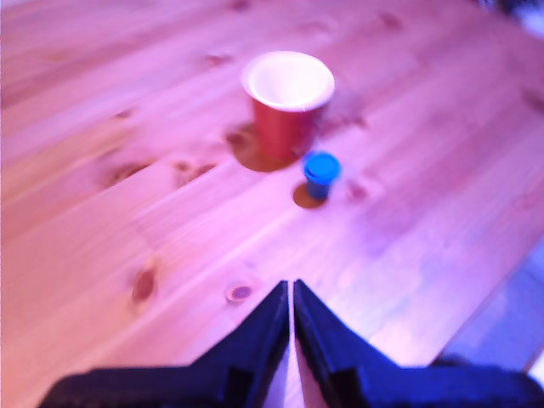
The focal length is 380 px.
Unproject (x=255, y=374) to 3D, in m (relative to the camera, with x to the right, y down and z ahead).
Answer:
(-0.003, 0.030, 0.070)

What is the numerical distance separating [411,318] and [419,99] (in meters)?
0.286

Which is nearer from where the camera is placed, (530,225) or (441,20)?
(530,225)

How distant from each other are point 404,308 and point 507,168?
0.699 feet

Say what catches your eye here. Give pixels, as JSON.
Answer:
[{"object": "mug", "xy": [287, 100]}]

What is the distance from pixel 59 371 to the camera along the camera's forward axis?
296 mm

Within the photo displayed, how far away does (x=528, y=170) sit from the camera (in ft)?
1.382

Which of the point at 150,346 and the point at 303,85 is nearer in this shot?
the point at 150,346

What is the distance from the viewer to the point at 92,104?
0.462m

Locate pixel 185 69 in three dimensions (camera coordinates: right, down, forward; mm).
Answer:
(-117, -181, 505)

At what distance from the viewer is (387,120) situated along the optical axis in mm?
461

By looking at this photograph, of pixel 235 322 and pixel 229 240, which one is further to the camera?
pixel 229 240

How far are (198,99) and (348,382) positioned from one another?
1.504 ft

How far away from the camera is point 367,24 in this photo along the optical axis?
0.575 meters

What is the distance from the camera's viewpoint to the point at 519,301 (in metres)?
0.336

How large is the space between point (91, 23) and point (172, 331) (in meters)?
0.476

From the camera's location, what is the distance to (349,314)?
327 millimetres

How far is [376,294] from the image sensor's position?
337 mm
